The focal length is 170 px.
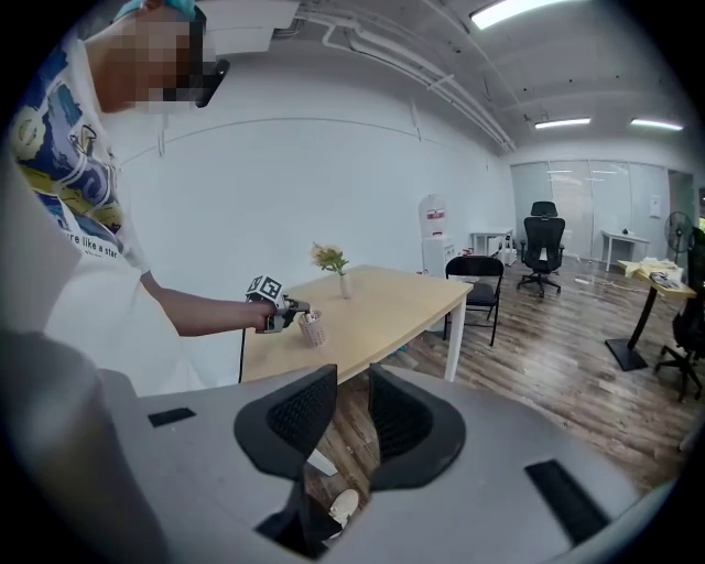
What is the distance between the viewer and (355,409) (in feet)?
3.142

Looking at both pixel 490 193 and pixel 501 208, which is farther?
pixel 501 208

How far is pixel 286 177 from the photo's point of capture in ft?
3.590

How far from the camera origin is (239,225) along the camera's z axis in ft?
3.293

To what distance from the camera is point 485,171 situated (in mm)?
2640

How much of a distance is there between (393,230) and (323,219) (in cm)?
76.6

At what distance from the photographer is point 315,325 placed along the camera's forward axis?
506 mm

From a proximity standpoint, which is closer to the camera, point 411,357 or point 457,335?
point 457,335

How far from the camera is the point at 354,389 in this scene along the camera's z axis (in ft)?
3.663

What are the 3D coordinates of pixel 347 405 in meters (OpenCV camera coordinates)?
(-0.037, 0.832, 0.991)

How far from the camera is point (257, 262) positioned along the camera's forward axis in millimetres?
1111

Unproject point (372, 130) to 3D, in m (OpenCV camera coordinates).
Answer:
(0.203, -1.572, 1.348)

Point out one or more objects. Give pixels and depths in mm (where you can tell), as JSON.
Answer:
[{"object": "black chair", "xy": [476, 270], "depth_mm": 1089}, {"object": "shoe", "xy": [342, 507]}]

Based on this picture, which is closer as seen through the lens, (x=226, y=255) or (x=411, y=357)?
(x=226, y=255)

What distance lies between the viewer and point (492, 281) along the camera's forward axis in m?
2.202

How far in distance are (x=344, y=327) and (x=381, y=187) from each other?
4.842ft

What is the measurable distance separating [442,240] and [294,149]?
1663 millimetres

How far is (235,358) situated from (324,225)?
1316 mm
